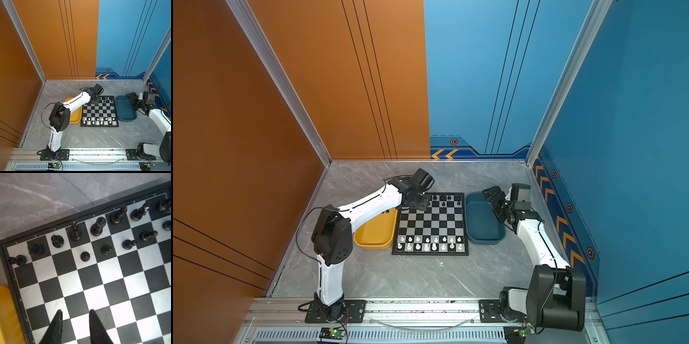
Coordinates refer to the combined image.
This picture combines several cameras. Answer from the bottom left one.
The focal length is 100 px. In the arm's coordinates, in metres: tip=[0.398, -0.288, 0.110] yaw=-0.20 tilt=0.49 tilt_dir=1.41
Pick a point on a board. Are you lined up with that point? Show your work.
Board: pixel (110, 270)
Going straight down, the gripper lands at: (76, 291)
Gap right in the picture ≈ 0.058 m
Gap up in the picture ≈ 0.034 m
Picture right, in the arm's axes = (cos(yaw), sin(yaw)) = (cos(-0.20), sin(-0.20)) = (0.980, -0.199)
Picture up, in the arm's axes = (-sin(yaw), cos(yaw)) = (0.199, 0.980)
Move = gap right × picture right + gap up × picture up = 0.058 × (0.980, -0.199) + 0.034 × (0.199, 0.980) = (0.064, 0.022) m
New position = tip + move = (0.398, -0.288) + (0.064, 0.022) = (0.462, -0.266) m
Distance to move = √(0.064² + 0.022²) = 0.068 m
Lined up (within 0.02 m)? 0.068 ≥ 0.02, so no
